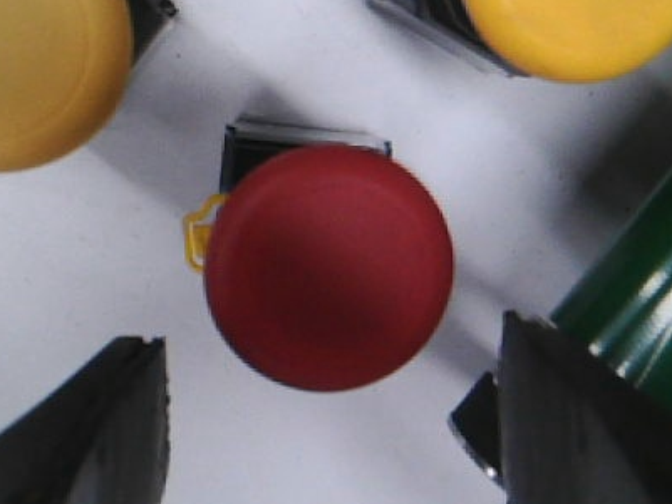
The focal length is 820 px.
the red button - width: 38mm
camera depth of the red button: 125mm
